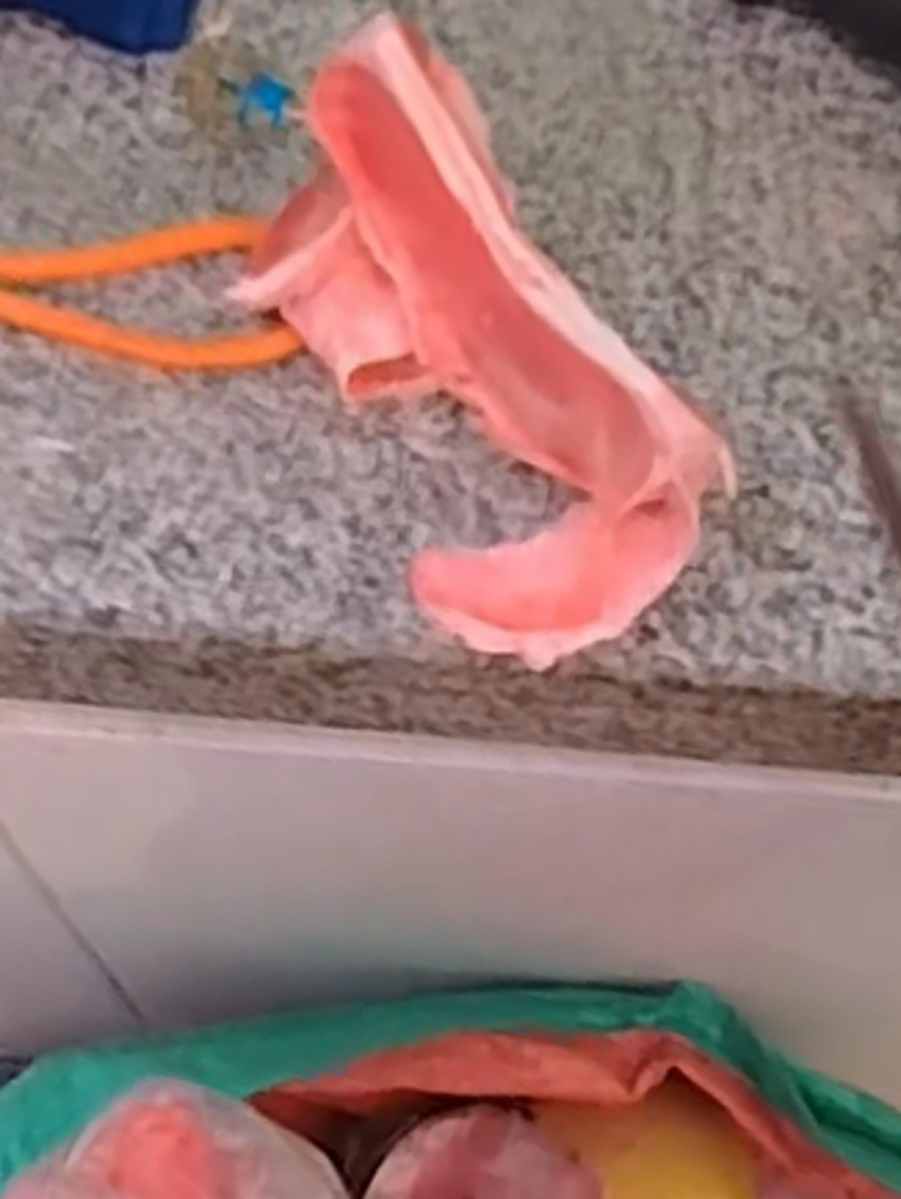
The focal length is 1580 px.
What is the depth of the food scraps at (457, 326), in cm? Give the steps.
Edges: (315, 81), (673, 586)
Actual span ≈ 12.6 cm
Span in pixels = √((673 - 315)² + (586 - 81)²) = 619 px
Depth = focal length × actual span / span in pixels = 1580 × 12.6 / 619 = 32.2 cm
